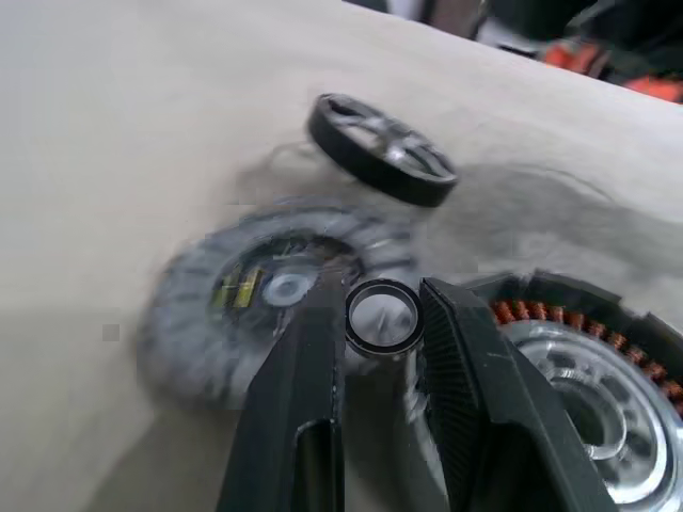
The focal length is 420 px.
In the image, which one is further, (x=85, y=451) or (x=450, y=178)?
(x=450, y=178)

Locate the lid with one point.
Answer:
(247, 299)

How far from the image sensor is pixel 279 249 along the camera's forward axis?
0.151 m

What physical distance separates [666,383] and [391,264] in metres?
0.096

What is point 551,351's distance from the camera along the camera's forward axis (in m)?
0.129

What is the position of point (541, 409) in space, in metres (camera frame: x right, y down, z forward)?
(0.028, 0.022, 0.060)

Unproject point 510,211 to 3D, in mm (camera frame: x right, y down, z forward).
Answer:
(96, -25, 243)

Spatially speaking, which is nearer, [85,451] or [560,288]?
[85,451]

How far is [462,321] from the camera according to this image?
0.075 meters

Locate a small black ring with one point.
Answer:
[383, 317]

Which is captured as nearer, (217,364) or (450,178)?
(217,364)

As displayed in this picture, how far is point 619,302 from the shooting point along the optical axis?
144mm

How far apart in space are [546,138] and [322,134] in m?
0.217

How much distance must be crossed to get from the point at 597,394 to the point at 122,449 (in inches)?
5.26

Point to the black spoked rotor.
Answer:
[383,148]

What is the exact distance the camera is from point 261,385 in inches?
2.54

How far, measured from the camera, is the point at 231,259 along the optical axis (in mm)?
145

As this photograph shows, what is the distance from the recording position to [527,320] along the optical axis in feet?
0.447

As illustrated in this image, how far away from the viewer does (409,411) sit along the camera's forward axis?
0.361ft

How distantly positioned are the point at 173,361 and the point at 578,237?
22.0cm
